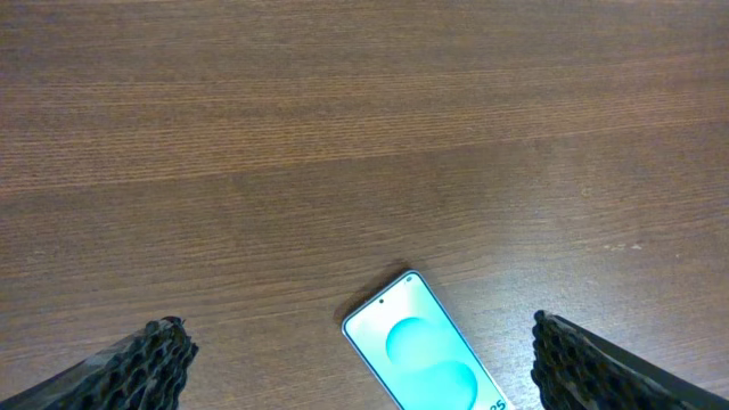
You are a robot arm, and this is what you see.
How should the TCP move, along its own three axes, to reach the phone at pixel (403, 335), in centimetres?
You'd move 2.9 centimetres right, 13.3 centimetres down and 13.2 centimetres forward.

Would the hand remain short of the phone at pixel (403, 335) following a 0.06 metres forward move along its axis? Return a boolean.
True

